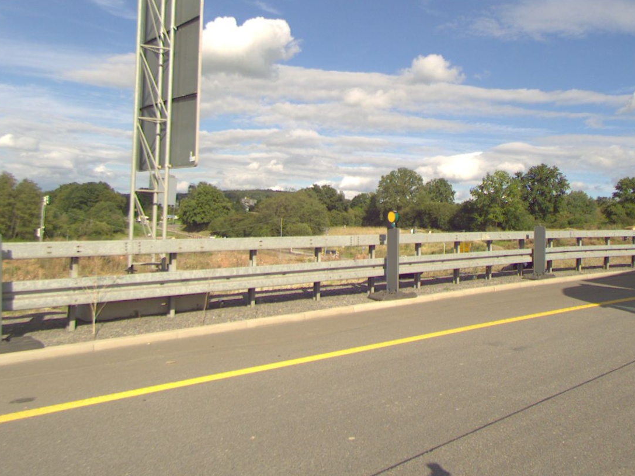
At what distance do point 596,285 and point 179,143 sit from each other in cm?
913

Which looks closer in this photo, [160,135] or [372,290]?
[160,135]

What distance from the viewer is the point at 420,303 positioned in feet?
32.5

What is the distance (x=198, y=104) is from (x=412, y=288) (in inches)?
217

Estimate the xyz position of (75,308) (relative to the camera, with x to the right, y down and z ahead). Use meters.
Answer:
(-3.25, 0.90, 7.97)

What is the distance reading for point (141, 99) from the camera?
9349mm

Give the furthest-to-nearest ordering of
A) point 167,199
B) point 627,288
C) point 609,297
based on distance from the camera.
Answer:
point 627,288, point 609,297, point 167,199

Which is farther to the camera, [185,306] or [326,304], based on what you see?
[326,304]

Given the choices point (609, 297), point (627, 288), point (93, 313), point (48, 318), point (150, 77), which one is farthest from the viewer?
point (627, 288)

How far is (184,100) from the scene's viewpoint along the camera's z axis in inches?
325

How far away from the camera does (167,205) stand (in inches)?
331

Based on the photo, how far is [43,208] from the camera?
262 feet

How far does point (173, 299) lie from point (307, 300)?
2.30 m

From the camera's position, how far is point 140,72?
8326 millimetres

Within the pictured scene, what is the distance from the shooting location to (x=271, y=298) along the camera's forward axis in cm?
977

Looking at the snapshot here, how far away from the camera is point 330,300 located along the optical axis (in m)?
9.60

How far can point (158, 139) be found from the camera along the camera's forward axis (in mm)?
8607

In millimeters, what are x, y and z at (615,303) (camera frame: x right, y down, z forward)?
(5114, 1091, 9824)

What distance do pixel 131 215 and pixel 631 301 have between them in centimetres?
843

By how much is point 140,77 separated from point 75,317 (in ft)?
10.9

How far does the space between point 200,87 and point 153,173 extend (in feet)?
5.04

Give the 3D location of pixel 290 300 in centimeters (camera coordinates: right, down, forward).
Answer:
(-44, 97, 949)

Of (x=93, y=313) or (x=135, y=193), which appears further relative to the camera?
(x=135, y=193)
